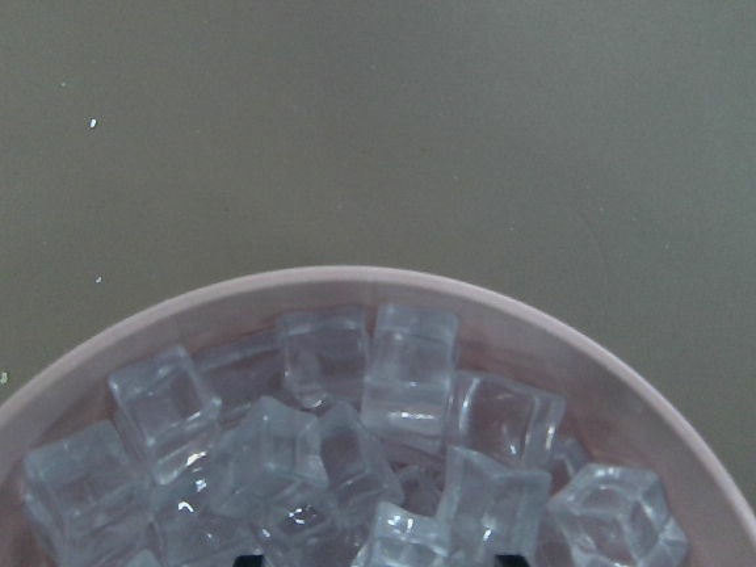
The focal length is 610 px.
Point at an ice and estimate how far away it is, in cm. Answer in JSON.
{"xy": [168, 408], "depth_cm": 14.4}
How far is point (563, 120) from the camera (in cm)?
25.1
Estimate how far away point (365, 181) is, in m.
0.240
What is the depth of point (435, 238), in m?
0.239
